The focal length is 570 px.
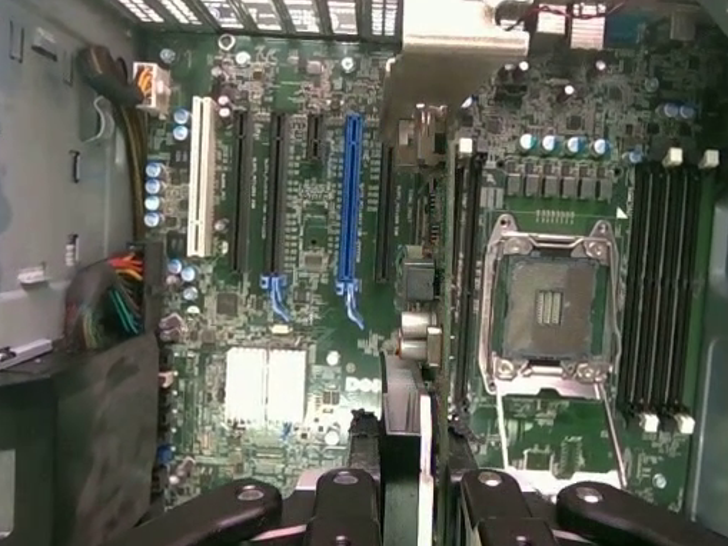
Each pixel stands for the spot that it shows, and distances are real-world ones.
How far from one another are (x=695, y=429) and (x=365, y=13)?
29.3 cm

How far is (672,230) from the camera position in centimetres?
30.9

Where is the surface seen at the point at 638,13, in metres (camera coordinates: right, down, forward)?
(0.145, -0.137, 0.287)

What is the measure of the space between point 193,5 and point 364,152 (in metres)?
0.112

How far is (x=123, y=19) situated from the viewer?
293mm

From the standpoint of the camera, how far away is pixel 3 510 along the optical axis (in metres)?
0.202

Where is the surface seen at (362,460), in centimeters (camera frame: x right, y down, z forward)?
(0.0, 4.1, 12.3)

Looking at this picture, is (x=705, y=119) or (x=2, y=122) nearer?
(x=2, y=122)

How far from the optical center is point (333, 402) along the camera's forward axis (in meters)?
0.325

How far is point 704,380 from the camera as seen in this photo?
313 mm

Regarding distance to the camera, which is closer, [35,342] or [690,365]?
[35,342]

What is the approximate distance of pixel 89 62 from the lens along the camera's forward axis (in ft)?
0.823

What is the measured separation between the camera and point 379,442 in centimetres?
13.2

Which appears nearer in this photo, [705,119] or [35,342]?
[35,342]

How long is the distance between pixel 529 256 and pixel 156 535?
0.264 meters

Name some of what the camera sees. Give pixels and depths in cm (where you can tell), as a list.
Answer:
- gpu [415, 280]
- CPU socket [549, 305]: 31.8 cm

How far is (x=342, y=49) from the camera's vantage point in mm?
311

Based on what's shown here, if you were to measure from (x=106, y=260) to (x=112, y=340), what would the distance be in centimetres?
3.9
